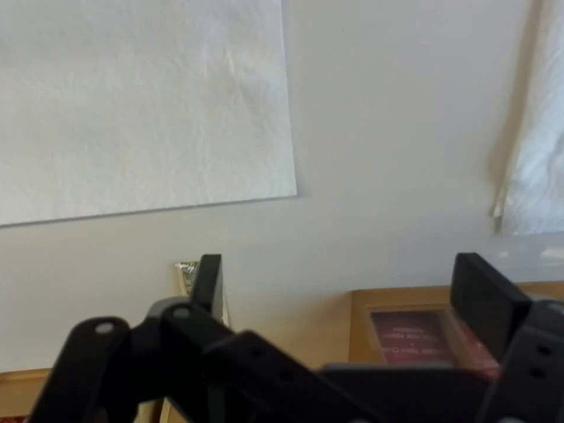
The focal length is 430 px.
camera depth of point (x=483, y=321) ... 142mm
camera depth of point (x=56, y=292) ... 369mm
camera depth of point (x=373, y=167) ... 319mm
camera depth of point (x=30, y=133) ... 291mm
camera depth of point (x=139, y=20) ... 259mm
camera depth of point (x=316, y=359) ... 422mm
